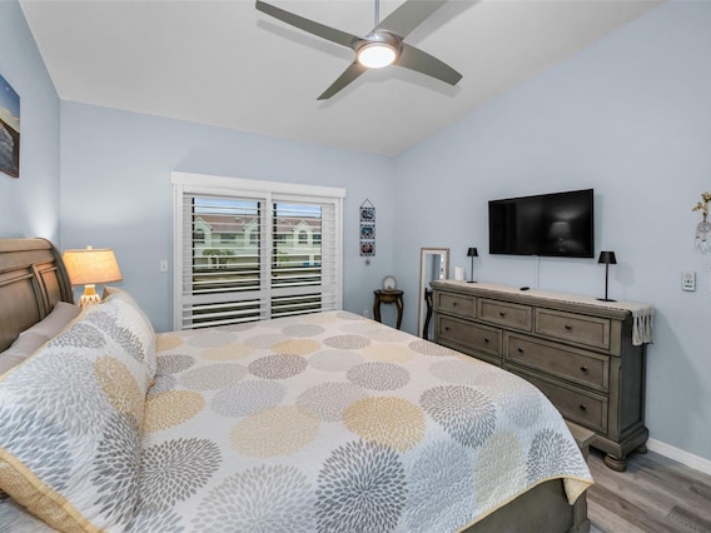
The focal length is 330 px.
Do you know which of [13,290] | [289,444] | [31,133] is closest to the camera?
[289,444]

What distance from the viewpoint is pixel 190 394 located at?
1.34 metres

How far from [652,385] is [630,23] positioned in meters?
2.57

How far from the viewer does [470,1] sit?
217 cm

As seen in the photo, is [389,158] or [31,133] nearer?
[31,133]

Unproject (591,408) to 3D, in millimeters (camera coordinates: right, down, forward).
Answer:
(1589, 960, 2277)

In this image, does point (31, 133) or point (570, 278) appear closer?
point (31, 133)

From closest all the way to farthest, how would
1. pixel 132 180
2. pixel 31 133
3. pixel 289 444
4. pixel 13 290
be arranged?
pixel 289 444 < pixel 13 290 < pixel 31 133 < pixel 132 180

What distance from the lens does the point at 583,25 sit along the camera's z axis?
2.45m

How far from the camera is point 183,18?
6.91 feet

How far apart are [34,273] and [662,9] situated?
13.2ft

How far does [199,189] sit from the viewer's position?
11.0ft

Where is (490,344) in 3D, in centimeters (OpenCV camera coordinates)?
(119, 69, 297)

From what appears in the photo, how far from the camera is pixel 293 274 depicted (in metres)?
4.04

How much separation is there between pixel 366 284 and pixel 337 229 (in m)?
0.89

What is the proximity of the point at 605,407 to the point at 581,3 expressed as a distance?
2.68 meters

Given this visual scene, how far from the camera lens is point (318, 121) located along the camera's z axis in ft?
11.7

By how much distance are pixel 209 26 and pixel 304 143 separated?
1854 millimetres

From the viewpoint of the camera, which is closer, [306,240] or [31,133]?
[31,133]

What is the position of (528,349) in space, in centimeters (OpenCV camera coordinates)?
(137, 66, 266)

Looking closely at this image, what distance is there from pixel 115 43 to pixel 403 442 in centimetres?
303

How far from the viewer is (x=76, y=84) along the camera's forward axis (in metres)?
2.59

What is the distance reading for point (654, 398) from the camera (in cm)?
234
